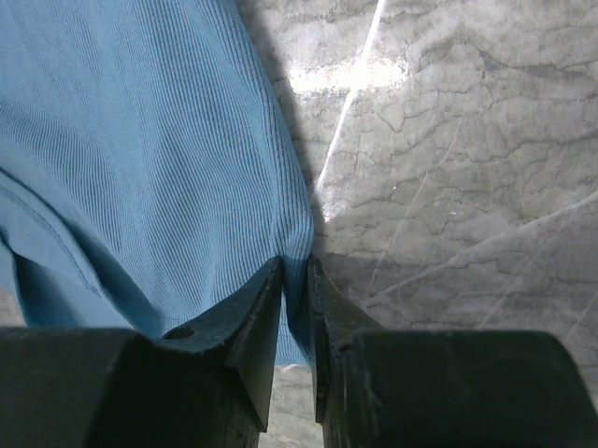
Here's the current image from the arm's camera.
depth of the spot at pixel (271, 426): 18.9 centimetres.
deeper object, the spot at pixel (140, 41) vs the spot at pixel (196, 287): The spot at pixel (196, 287).
depth to the spot at pixel (508, 391): 3.0 centimetres.
more distant of the spot at pixel (369, 23) / the spot at pixel (33, 172): The spot at pixel (33, 172).
distance from camera to the spot at pixel (109, 307): 22.5 centimetres.
